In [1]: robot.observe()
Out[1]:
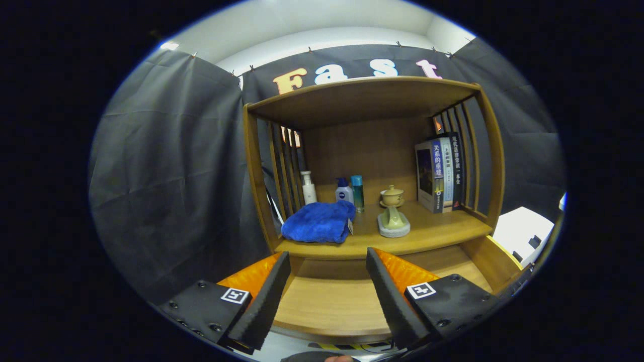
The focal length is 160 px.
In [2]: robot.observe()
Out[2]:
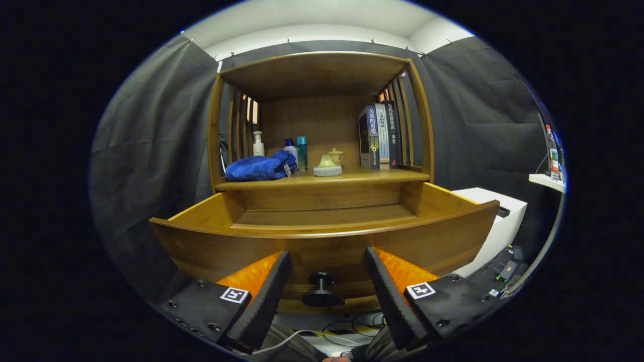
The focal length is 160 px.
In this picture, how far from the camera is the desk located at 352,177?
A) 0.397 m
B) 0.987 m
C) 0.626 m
A
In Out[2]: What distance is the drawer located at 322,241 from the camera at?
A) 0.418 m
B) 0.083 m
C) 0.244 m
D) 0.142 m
D
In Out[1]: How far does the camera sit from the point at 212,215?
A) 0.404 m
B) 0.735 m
B
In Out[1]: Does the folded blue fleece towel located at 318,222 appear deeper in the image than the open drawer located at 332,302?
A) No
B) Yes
B
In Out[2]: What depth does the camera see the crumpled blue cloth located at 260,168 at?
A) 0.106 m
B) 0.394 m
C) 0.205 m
B
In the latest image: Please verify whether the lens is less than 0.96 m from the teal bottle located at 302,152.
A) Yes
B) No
A
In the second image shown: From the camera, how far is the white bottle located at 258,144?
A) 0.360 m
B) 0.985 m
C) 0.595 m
C
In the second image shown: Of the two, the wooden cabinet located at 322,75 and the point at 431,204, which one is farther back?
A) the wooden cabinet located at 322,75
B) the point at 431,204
A
